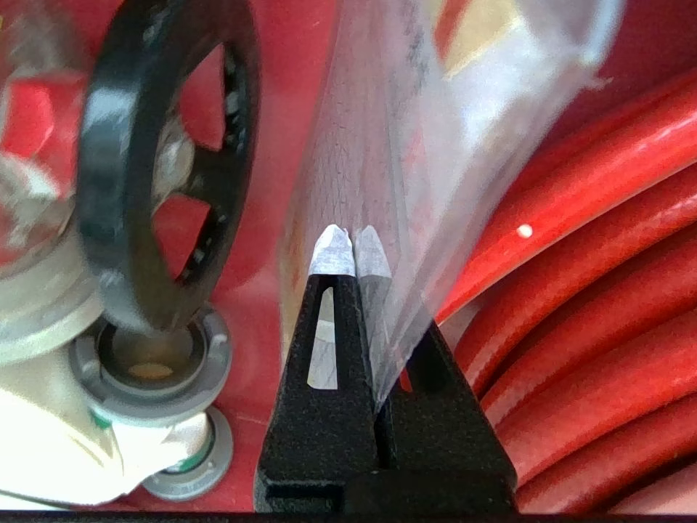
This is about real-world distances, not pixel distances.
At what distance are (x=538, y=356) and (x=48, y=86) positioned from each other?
0.20m

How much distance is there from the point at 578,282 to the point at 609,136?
0.181ft

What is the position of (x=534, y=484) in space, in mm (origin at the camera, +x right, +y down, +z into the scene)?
(66, 79, 172)

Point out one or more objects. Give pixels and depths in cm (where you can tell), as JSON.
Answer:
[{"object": "inspection card", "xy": [400, 131]}, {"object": "grey hose coupling", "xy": [149, 363], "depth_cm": 31.7}, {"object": "coiled red hose", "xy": [633, 239], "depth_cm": 16.8}, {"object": "black handwheel", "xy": [160, 160]}]

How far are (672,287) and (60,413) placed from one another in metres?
0.33

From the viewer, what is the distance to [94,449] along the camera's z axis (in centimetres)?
32.8

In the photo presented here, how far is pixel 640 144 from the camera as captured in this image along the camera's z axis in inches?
5.60

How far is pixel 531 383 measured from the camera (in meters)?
0.18

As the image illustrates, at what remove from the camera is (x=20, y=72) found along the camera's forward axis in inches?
5.62

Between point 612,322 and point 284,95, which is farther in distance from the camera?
point 284,95

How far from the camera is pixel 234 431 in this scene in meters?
0.54

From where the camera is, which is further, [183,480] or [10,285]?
[183,480]

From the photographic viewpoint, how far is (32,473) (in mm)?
365

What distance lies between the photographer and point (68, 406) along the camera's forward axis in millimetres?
296

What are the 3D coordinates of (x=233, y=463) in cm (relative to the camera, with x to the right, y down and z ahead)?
(-13.0, 22.8, 52.7)

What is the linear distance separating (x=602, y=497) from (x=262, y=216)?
211 mm

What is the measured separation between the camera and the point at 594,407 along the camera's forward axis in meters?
0.16

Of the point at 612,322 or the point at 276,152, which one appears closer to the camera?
the point at 612,322
